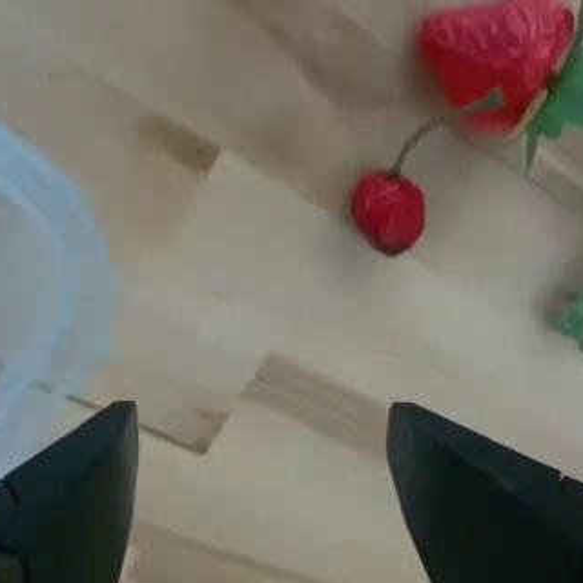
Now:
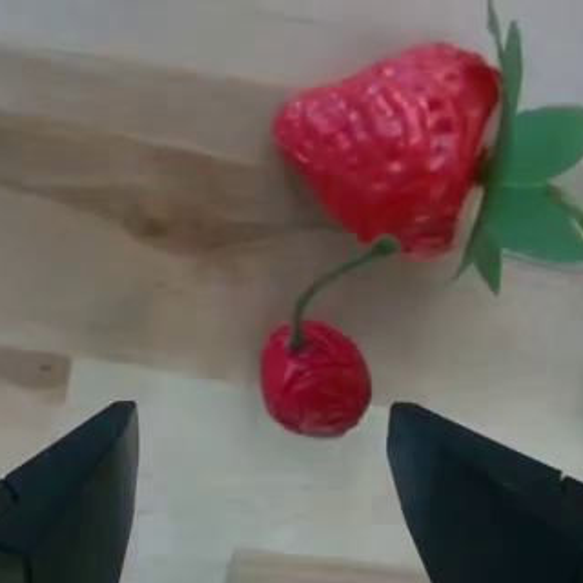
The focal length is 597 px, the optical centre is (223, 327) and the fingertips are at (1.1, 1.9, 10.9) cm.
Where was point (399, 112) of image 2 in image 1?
[526, 20]
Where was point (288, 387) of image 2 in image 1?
[380, 201]
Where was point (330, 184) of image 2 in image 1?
[461, 61]
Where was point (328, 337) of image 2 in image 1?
[409, 183]
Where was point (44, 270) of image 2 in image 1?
[231, 75]
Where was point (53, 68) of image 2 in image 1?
out of view
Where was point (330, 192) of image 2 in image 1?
[457, 67]
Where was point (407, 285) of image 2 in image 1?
[456, 174]
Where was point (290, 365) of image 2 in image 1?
[386, 186]
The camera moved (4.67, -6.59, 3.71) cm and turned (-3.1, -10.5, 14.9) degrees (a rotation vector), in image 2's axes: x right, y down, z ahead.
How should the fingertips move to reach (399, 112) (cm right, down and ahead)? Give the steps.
Match in image 1: (526, 20)
Lens distortion: small
Without the rotation = (526, 20) rotated by (3.1, 10.5, -14.9) degrees = (580, -153)
Parallax in y = -153 − 112 = -265 px
Pixels from centre = -153 − 327 = -480 px
Depth = (focal length × move down − pixels from centre × move ahead) / parallax = (597 × (-6.59) − (-480) × 3.71) / (-265) = (-3934.23 − (-1780.8)) / (-265) = -2153.43 / (-265) = 8.1 cm
Right of the camera = (x − centre x) × depth / focal length = (399 − 223) × 8.1 / 597 = 2.4 cm
Down from the camera = (y − centre y) × depth / focal length = (112 − 327) × 8.1 / 597 = -2.9 cm
From the fingertips = (right, down, depth) − fingertips = (2.4, -2.9, 8.1) − (1.1, 1.9, 10.9) = (1.3, -4.8, -2.8) cm
Is that point where the fingertips would close? no
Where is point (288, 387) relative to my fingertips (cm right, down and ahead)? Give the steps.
Match in image 1: (380, 201)
Lens distortion: small
Without the rotation = (380, 201) rotated by (3.1, 10.5, -14.9) degrees = (460, 104)
Parallax in y = 104 − 387 = -283 px
Pixels from centre = 104 − 327 = -223 px
Depth = (focal length × move down − pixels from centre × move ahead) / parallax = (597 × (-6.59) − (-223) × 3.71) / (-283) = (-3934.23 − (-827.33)) / (-283) = -3106.9 / (-283) = 11.0 cm
Right of the camera = (x − centre x) × depth / focal length = (288 − 223) × 11.0 / 597 = 1.2 cm
Down from the camera = (y − centre y) × depth / focal length = (387 − 327) × 11.0 / 597 = 1.1 cm
From the fingertips = (right, down, depth) − fingertips = (1.2, 1.1, 11.0) − (1.1, 1.9, 10.9) = (0.1, -0.8, 0.1) cm
Is that point where the fingertips would close? yes
